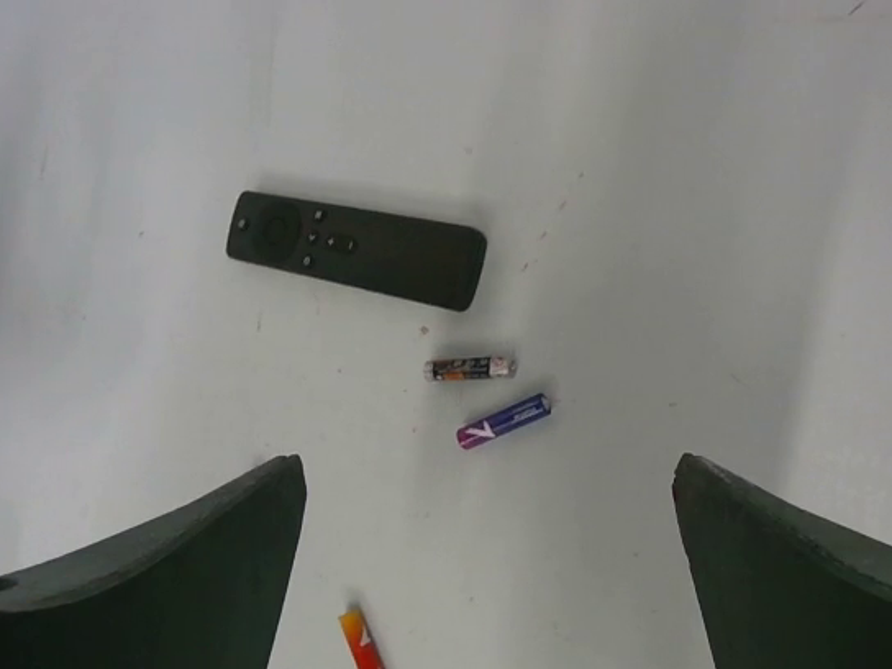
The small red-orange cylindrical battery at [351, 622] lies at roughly 307 mm from the camera.
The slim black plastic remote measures 37 mm across.
